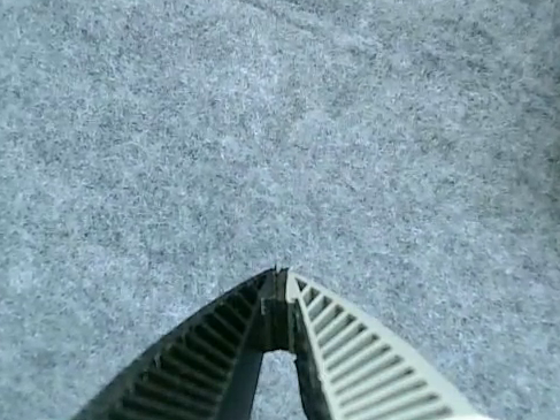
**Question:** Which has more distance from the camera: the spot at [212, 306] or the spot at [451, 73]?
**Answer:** spot at [451, 73]

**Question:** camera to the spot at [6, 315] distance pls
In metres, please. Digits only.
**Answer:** 0.152

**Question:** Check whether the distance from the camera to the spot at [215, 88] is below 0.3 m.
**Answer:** yes

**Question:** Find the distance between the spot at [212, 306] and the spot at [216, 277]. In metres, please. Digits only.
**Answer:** 0.040

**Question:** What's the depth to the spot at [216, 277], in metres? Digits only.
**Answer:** 0.151

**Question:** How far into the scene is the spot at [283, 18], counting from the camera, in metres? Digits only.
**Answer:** 0.160

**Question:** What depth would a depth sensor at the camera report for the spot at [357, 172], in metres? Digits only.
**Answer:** 0.153

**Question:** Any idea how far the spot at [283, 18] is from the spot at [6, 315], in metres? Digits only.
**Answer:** 0.119

